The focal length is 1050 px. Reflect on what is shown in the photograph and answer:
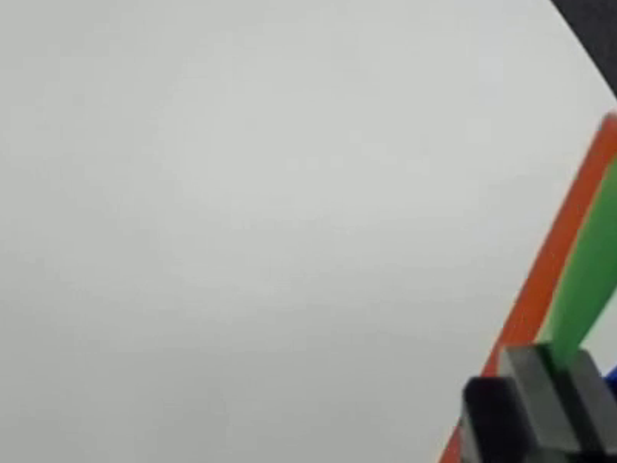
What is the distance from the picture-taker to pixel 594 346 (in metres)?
0.518

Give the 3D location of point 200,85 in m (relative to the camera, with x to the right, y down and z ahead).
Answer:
(-0.047, -0.064, 0.470)

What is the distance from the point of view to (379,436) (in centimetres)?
43.2

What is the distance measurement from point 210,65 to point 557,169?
0.207m

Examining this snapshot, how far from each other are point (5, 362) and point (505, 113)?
31.2cm

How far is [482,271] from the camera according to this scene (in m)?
0.506

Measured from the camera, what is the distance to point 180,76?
1.528 feet

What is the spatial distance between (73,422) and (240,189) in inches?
5.17

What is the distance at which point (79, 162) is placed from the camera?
0.419m

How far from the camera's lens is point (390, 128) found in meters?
0.519

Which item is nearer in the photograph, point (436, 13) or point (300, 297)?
point (300, 297)

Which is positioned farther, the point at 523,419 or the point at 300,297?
the point at 300,297

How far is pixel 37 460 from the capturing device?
0.357m

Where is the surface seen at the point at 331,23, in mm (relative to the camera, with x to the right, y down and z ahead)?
(12, -103, 531)

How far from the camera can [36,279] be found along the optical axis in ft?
1.270

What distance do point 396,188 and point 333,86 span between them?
58 mm

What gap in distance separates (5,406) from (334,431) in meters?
0.131

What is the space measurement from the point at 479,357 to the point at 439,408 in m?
0.039

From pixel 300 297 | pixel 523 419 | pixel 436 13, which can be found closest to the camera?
pixel 523 419

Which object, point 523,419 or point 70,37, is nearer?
point 523,419

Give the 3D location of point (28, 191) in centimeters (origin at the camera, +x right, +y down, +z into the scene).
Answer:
(-10.5, -1.5, 40.2)

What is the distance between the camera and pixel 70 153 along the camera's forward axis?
420mm

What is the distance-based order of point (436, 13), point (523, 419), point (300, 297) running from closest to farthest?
point (523, 419) → point (300, 297) → point (436, 13)
